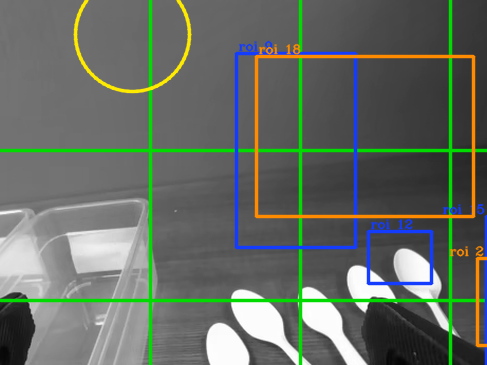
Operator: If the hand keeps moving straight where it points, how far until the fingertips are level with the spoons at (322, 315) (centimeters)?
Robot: 17.8
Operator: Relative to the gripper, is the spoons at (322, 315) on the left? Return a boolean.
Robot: false
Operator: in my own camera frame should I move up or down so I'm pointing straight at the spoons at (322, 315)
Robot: down
